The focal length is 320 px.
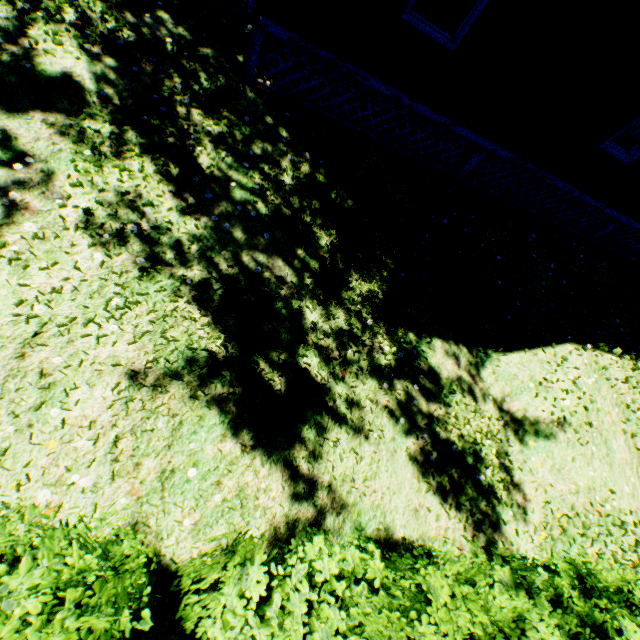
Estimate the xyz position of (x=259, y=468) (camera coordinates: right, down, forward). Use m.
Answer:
(-0.67, 1.66, 3.57)

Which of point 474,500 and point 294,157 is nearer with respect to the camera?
point 474,500

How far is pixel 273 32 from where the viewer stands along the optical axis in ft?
16.6

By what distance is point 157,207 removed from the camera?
13.9 feet

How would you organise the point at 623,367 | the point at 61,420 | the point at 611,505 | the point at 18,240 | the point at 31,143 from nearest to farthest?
1. the point at 61,420
2. the point at 18,240
3. the point at 31,143
4. the point at 611,505
5. the point at 623,367

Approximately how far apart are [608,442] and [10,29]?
11050 millimetres

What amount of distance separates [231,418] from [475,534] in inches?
143

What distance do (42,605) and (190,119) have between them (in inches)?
226

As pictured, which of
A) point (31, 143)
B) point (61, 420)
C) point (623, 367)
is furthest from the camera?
point (623, 367)

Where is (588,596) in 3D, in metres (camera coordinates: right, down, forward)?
(2.38, 2.45, 2.83)

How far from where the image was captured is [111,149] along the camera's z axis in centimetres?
427

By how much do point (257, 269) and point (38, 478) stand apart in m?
3.09

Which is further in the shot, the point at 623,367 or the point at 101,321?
the point at 623,367

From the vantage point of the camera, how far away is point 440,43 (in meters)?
5.20

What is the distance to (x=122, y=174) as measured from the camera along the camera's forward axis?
4.13 metres

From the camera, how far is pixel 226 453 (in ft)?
11.4

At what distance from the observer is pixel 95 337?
3293 millimetres

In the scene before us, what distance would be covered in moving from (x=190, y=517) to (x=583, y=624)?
138 inches

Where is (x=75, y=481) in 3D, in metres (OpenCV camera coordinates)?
(-2.22, 1.47, 2.90)

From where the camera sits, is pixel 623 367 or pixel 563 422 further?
pixel 623 367

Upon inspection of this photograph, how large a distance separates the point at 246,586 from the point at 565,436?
5611mm

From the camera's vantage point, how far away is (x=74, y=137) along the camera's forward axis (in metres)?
4.12

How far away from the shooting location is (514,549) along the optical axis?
4.53 meters
